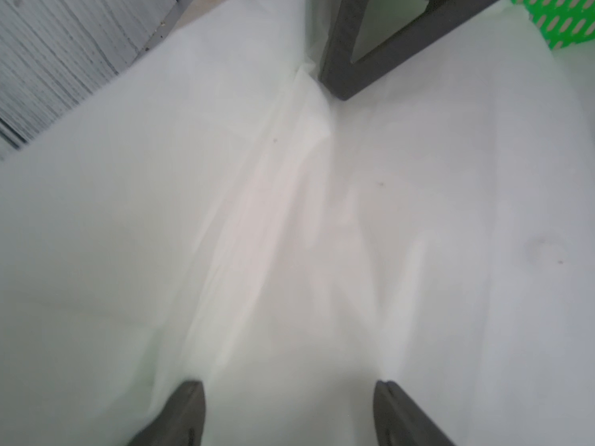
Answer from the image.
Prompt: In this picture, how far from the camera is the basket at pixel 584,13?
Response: 185 mm.

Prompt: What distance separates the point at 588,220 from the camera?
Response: 116 mm.

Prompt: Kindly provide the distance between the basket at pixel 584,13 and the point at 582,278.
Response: 176 mm.

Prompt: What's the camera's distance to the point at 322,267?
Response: 114 mm.

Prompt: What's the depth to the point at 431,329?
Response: 105 mm.

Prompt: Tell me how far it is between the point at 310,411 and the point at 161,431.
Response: 54 mm.

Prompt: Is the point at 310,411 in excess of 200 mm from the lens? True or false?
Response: False.

